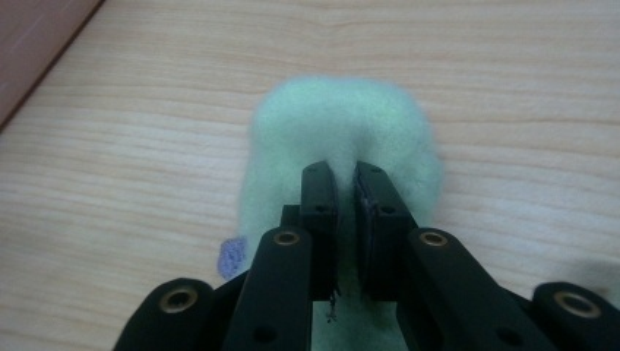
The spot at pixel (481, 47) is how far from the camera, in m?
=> approximately 0.150 m
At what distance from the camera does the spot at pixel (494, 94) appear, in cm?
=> approximately 13.6 cm
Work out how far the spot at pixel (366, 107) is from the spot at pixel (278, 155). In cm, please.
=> approximately 3.0 cm
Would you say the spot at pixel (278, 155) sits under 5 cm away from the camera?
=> no
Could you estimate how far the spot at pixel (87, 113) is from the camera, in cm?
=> approximately 16.5 cm
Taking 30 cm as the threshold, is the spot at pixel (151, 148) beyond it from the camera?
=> no
